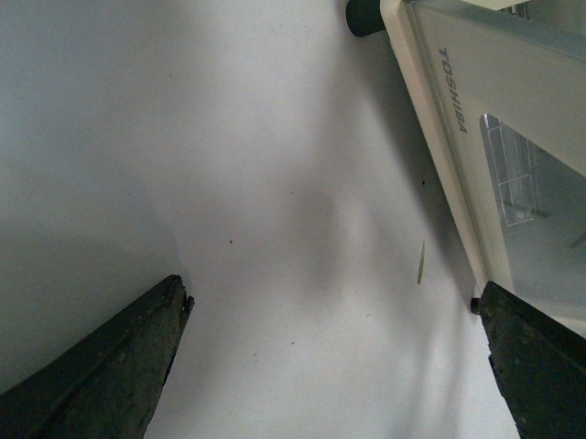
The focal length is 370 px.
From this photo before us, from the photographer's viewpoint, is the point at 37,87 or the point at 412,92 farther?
the point at 412,92

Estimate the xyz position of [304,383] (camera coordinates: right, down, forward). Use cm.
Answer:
(0.5, 6.8, 15.5)

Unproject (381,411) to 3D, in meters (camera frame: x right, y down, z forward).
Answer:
(0.054, 0.113, 0.220)

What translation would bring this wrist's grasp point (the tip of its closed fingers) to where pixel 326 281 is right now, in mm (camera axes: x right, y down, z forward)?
(5, 7, 62)

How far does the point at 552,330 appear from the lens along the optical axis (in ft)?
0.26

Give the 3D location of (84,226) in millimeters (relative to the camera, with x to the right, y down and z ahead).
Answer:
(-48, 0, 84)

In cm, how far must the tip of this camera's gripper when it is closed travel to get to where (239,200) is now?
4.3

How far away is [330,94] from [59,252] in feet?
0.40

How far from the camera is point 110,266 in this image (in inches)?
3.51

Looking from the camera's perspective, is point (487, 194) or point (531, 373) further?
point (487, 194)

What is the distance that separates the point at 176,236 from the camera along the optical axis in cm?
10.3

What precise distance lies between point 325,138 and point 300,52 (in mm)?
36

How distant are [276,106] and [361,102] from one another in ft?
0.21

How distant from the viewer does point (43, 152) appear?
3.05 inches

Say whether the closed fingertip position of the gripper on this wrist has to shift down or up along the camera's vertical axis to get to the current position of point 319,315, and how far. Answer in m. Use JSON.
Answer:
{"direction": "down", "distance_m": 0.022}

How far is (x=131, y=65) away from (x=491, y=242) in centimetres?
22.6

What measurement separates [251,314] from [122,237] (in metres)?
0.05

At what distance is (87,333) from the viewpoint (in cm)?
8.6

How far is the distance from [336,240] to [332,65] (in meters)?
0.08

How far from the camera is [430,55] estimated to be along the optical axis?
14.4cm

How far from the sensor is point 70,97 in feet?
0.27

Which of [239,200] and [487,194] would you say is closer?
[239,200]

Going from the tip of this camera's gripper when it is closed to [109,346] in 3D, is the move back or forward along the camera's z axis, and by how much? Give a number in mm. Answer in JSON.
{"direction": "back", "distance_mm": 32}

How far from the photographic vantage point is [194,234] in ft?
0.35

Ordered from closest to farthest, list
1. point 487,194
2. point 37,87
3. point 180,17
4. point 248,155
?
point 37,87
point 180,17
point 248,155
point 487,194

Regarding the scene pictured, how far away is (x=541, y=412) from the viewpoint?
0.08 meters

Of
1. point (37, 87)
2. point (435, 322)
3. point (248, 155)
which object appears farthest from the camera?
point (435, 322)
